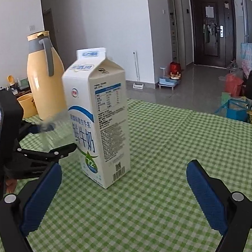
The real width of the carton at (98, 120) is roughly 3.6in.
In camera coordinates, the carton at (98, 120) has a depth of 9.2in.
